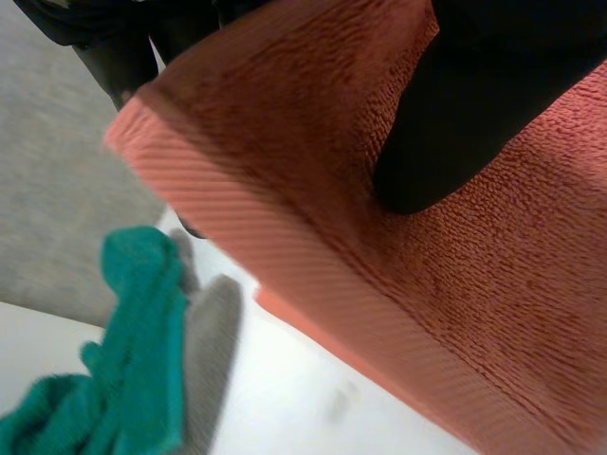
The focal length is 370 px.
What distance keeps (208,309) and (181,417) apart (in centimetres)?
8.5

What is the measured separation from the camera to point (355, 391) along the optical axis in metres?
0.204

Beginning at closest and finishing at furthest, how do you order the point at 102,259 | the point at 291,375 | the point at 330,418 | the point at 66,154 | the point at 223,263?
the point at 330,418 < the point at 291,375 < the point at 223,263 < the point at 102,259 < the point at 66,154

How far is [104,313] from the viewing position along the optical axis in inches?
27.26

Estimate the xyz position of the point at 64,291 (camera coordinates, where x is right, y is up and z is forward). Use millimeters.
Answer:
(-422, -107, 651)

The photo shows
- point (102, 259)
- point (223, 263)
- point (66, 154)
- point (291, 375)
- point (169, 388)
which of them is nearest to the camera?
point (291, 375)

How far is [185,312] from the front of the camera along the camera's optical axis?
1.097 feet

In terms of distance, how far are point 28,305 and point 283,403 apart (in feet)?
1.968

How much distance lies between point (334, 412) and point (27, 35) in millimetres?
654

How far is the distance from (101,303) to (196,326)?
47.0 cm

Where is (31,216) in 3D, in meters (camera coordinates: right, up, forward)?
(-0.441, 0.023, 0.596)

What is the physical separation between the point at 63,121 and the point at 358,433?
629 mm

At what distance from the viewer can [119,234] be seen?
487 mm

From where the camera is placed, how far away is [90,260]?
2.157 feet

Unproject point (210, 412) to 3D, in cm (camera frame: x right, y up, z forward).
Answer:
(-7.2, -14.0, 28.3)

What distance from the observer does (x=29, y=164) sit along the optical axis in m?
0.577

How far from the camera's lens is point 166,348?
31.3 centimetres

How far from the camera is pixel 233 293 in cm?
33.2

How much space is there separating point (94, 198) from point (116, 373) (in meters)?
0.427

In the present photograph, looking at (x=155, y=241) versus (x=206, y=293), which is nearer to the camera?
(x=206, y=293)

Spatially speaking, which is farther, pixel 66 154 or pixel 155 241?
pixel 66 154

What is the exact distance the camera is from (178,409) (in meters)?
0.280

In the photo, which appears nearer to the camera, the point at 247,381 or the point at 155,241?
the point at 247,381
